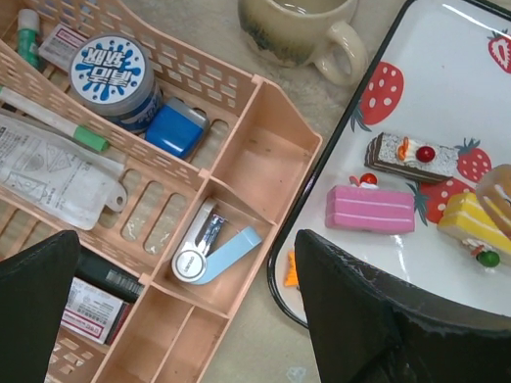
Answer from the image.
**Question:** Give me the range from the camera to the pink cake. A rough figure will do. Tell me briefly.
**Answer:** Roughly 31 cm.

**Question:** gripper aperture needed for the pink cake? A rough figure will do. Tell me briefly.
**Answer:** Around 3 cm, I'd say.

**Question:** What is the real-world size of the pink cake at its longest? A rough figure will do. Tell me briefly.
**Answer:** I'd guess 7 cm.

